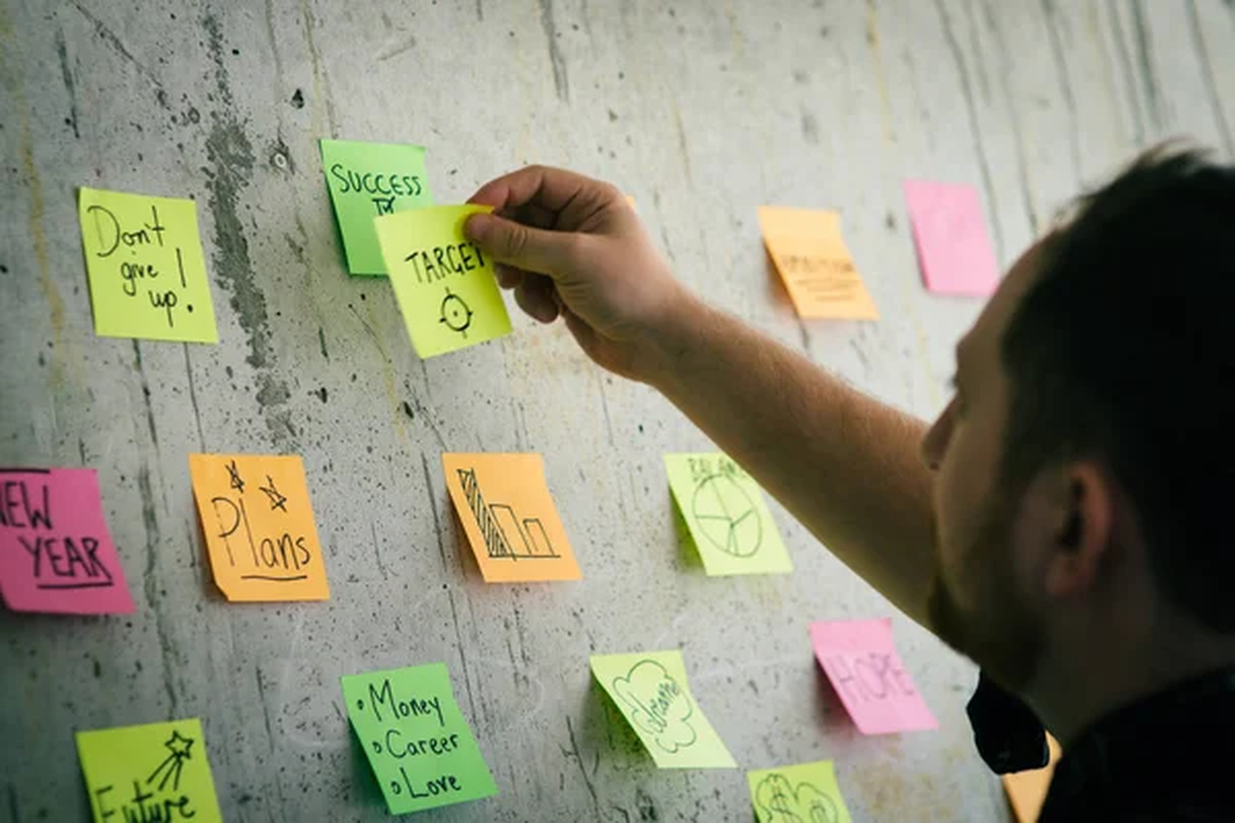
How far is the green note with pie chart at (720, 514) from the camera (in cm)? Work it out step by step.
Endpoints: (665, 455), (791, 570)
Actual span ≈ 10.5 cm
Span in pixels = sqrt((791 - 665)^2 + (570 - 455)^2) = 171 px
Focal length ≈ 2840 px
Depth = focal length * actual span / span in pixels = 2840 * 10.5 / 171 = 174.4 cm
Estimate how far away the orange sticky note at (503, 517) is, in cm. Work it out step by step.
Endpoints: (441, 455), (581, 577)
Actual span ≈ 10.6 cm
Span in pixels = sqrt((581 - 441)^2 + (577 - 455)^2) = 186 px
Depth = focal length * actual span / span in pixels = 2840 * 10.6 / 186 = 161.8 cm
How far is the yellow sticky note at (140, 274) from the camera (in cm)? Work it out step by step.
Endpoints: (147, 195), (147, 340)
Actual span ≈ 7.8 cm
Span in pixels = 340 - 195 = 145 px
Depth = focal length * actual span / span in pixels = 2840 * 7.8 / 145 = 152.8 cm
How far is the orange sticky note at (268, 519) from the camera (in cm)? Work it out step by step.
Endpoints: (243, 454), (275, 602)
Actual span ≈ 8.2 cm
Span in pixels = sqrt((275 - 243)^2 + (602 - 454)^2) = 151 px
Depth = focal length * actual span / span in pixels = 2840 * 8.2 / 151 = 154.2 cm
